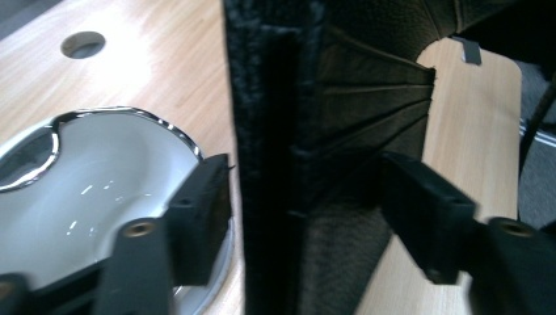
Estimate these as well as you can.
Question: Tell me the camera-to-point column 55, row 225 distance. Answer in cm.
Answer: 18.3 cm

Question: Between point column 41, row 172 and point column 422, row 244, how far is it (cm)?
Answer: 16.9 cm

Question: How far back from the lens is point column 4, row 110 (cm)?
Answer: 29.0 cm

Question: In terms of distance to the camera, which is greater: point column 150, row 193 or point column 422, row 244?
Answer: point column 150, row 193

